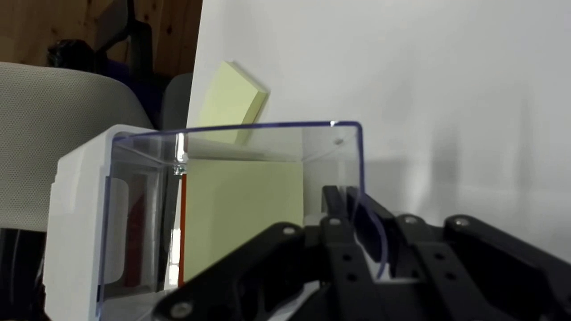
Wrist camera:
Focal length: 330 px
how far is it the point at column 450, row 67 to the desk located at column 468, row 80 -> Looks like 1.2cm.
What depth does the camera see the point at column 466, row 69 at? -> It's 16.7cm away.
depth of the desk located at column 468, row 80 -> I'd estimate 16.6cm.
Camera-wise, the point at column 197, row 168 or the point at column 554, row 90, which is closer? -> The point at column 554, row 90 is nearer.
Check if the point at column 450, row 67 is closer to camera than the point at column 461, row 302. Reply YES or NO. -> NO
distance the point at column 461, row 302 and the point at column 197, row 168 -> Approximately 16.7cm.
Estimate, in the real 3D scene, the distance from the point at column 554, row 90 to the point at column 396, row 113. -> Estimated: 7.2cm.
Distance of the point at column 395, row 64 from the lens? -> 19.7cm, roughly.
